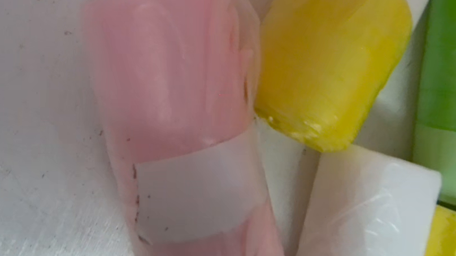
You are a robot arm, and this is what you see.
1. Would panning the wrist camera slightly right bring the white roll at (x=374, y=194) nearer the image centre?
yes
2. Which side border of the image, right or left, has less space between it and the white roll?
right
